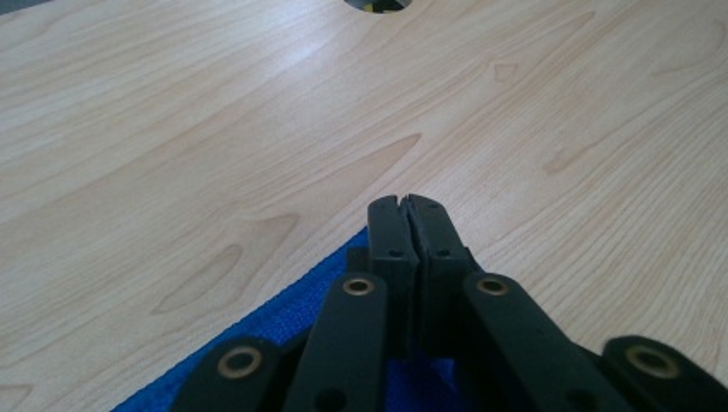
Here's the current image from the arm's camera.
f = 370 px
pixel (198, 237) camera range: 0.14 m.
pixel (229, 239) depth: 0.14 m.
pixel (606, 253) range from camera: 0.16 m.
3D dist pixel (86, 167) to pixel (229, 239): 0.07 m.
